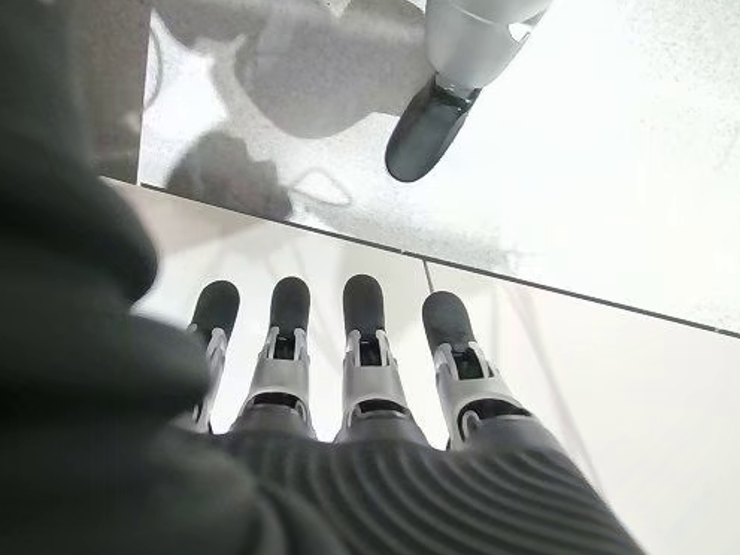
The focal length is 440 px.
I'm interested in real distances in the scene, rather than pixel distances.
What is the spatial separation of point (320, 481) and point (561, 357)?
0.359m

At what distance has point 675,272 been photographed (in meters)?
0.580

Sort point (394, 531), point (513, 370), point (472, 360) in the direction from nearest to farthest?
point (394, 531) → point (472, 360) → point (513, 370)

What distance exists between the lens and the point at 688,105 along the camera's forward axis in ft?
1.757

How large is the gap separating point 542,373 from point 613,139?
32.8 centimetres

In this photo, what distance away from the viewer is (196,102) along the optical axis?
534 mm

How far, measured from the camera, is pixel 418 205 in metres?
0.564

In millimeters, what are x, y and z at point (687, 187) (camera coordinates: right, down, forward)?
(339, -97, 554)

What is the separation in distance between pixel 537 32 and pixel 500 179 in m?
0.151

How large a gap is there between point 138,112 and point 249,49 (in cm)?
16.6

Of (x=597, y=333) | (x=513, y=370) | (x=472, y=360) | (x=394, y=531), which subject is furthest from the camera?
(x=597, y=333)

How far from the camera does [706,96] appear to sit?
533 millimetres

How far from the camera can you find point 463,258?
0.585 metres

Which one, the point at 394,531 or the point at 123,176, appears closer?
the point at 394,531

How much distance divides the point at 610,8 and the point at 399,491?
1.925 ft

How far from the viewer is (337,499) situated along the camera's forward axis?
0.064m

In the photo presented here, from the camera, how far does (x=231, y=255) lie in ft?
1.276

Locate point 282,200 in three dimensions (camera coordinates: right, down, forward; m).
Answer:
(-0.113, -0.100, 0.567)

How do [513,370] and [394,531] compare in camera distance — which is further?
[513,370]

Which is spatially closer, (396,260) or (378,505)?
(378,505)

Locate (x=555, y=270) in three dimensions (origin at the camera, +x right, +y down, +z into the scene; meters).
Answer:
(0.218, -0.007, 0.582)

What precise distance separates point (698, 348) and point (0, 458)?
2.014 ft

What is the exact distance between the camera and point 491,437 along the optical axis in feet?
0.278
